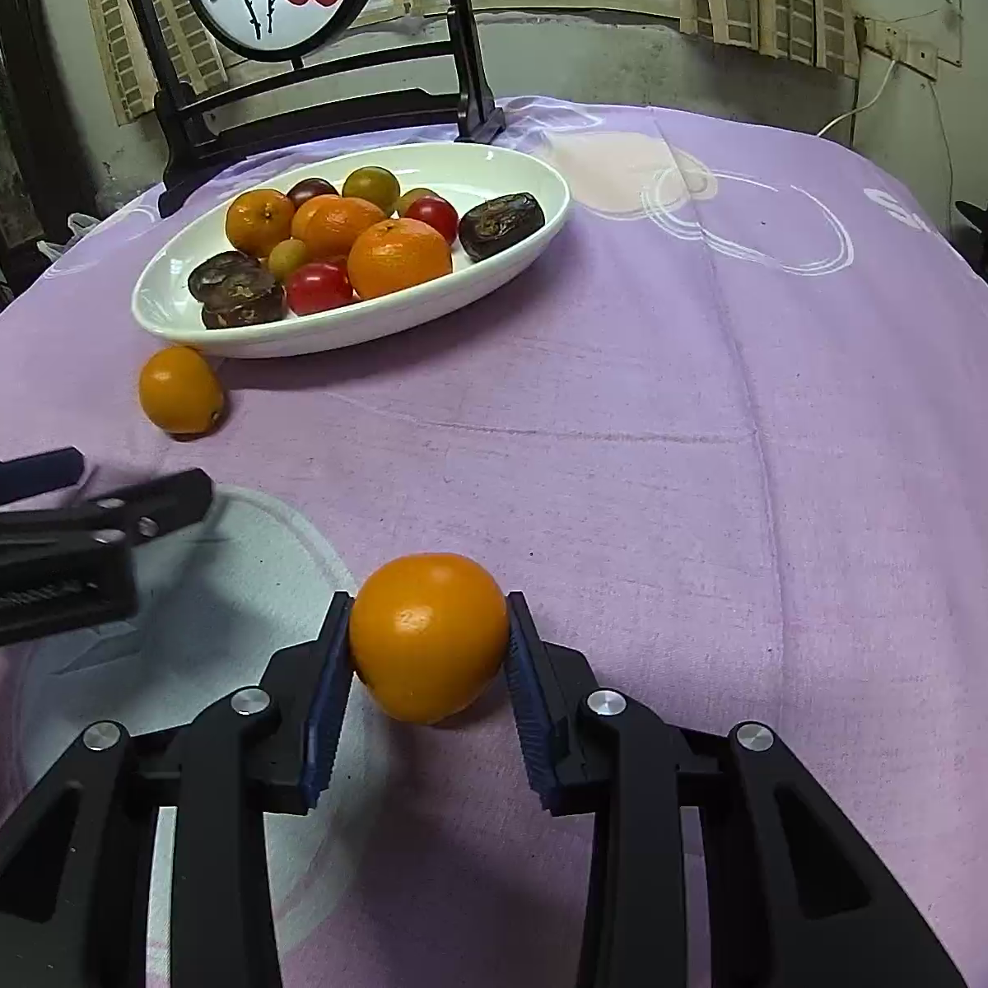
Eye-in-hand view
Slicing the image top to bottom at a point between the dark wrinkled fruit seen at 237,291 and the orange seen at 429,622, would the orange seen at 429,622 be in the right or left half?
Answer: Right
Which is safer from a crop that removes the bottom part of the photo, the dark wrinkled fruit seen at 237,291 or the orange seen at 429,622?
Answer: The dark wrinkled fruit
If the gripper traveled in a straight line from the camera to each object, which trip would be shorter, the dark wrinkled fruit seen at 237,291 or the orange seen at 429,622?
Answer: The orange
Sweeping your eyes right to left across the picture, which one do you see second, the orange seen at 429,622 or the dark wrinkled fruit seen at 237,291?
Answer: The dark wrinkled fruit
